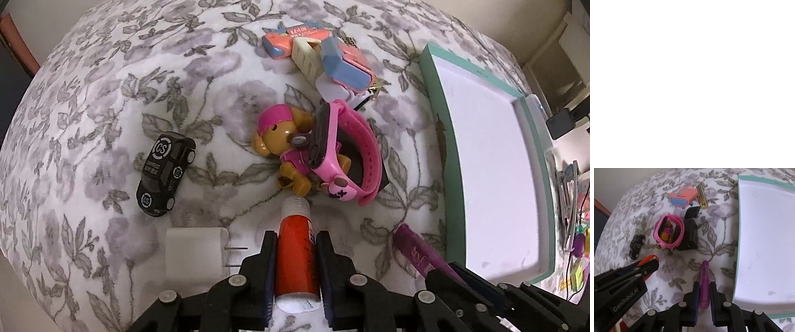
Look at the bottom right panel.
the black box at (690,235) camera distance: 17.1 cm
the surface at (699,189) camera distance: 22.5 cm
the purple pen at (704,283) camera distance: 11.8 cm
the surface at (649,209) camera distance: 30.9 cm
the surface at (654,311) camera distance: 6.6 cm
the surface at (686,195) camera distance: 17.7 cm
